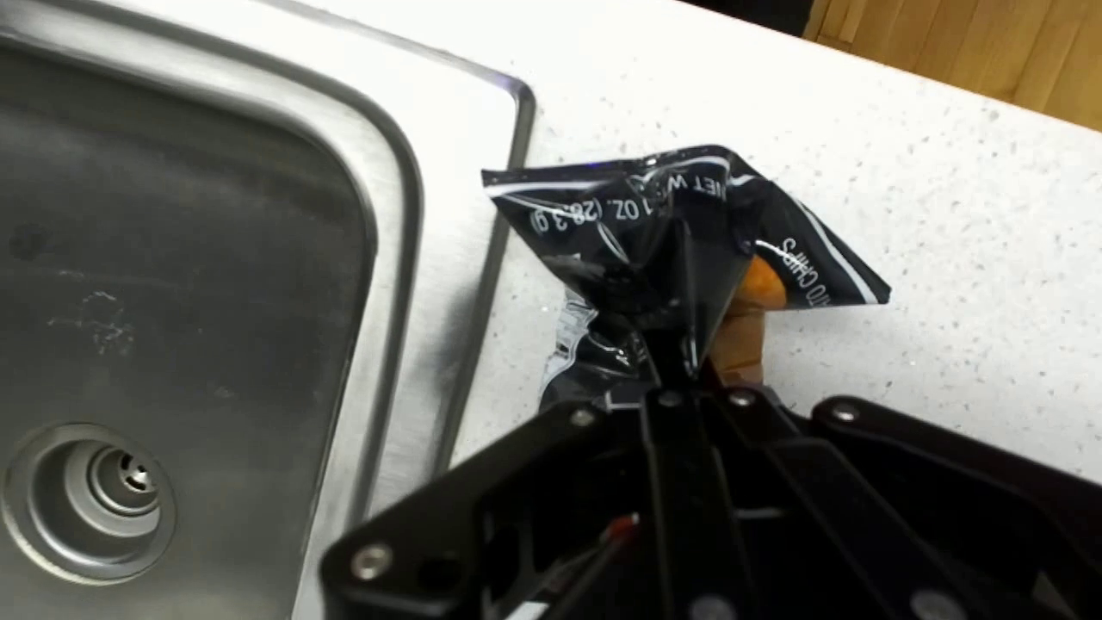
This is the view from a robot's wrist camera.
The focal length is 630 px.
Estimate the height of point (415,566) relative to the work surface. 17.4 cm
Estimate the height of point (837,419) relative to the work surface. 13.7 cm
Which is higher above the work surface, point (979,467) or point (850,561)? point (850,561)
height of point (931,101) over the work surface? 0.0 cm
